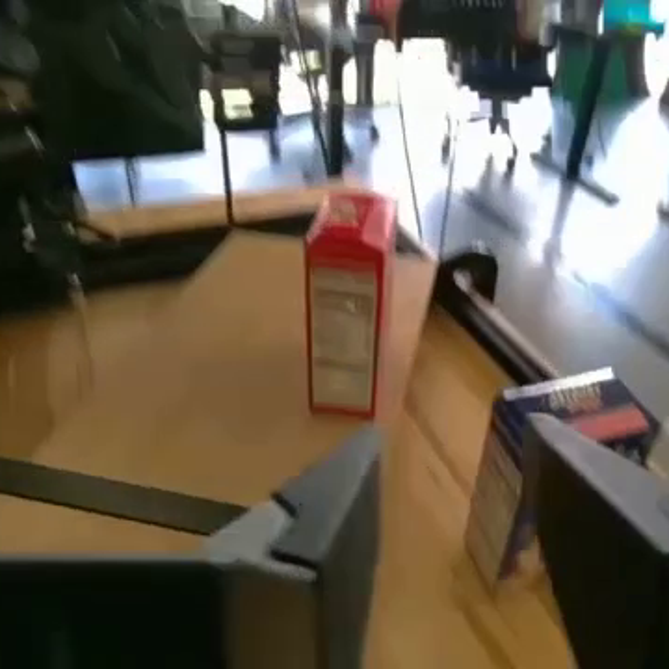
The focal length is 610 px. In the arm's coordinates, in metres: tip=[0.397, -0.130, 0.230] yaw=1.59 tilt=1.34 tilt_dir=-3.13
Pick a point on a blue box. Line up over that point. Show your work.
Blue box: at (508, 476)
Where the gripper would land: below the image
Offset right in the image ~ 0.050 m
Offset up in the image ~ 0.126 m
Image right, in the arm's axes = (cos(yaw), sin(yaw)) = (cos(1.59), sin(1.59)) = (-0.019, 1.000)
Image up, in the arm's axes = (-sin(yaw), cos(yaw)) = (-1.000, -0.019)
Move = offset right * image right + offset up * image up = 0.050 * (-0.019, 1.000) + 0.126 * (-1.000, -0.019) = (-0.127, 0.048) m
Goal = tip + move = (0.397, -0.130) + (-0.127, 0.048) = (0.270, -0.082) m
Distance to move = sqrt((-0.127)**2 + 0.048**2) = 0.136 m
Lined up before the move (within 0.02 m)? 0.136 >= 0.02, so no
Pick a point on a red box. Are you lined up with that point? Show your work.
Red box: at (348, 300)
Where the gripper would land: below the image
Offset right in the image ~ -0.034 m
Offset up in the image ~ 0.204 m
Image right, in the arm's axes = (cos(yaw), sin(yaw)) = (cos(1.59), sin(1.59)) = (-0.019, 1.000)
Image up, in the arm's axes = (-sin(yaw), cos(yaw)) = (-1.000, -0.019)
Move = offset right * image right + offset up * image up = -0.034 * (-0.019, 1.000) + 0.204 * (-1.000, -0.019) = (-0.203, -0.038) m
Goal = tip + move = (0.397, -0.130) + (-0.203, -0.038) = (0.194, -0.168) m
Distance to move = sqrt((-0.203)**2 + (-0.038)**2) = 0.207 m
Lined up (within 0.02 m)? 0.207 >= 0.02, so no
